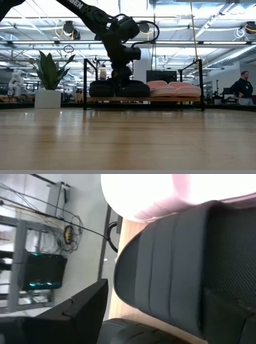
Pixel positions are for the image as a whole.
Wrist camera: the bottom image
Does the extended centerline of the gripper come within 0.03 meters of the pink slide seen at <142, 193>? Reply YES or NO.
NO.
